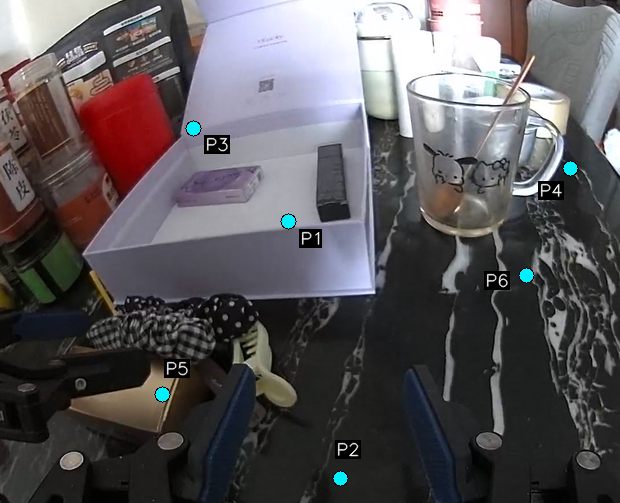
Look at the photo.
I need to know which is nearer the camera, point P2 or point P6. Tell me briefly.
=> point P2
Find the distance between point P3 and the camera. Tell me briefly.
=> About 397 mm from the camera.
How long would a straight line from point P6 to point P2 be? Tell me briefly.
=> Roughly 178 mm in a straight line.
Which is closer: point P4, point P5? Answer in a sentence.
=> Point P5 is closer.
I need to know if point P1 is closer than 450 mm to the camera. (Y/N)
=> Y.
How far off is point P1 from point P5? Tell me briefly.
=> Looks like 187 mm.
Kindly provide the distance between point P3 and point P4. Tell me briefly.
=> 438 mm or so.
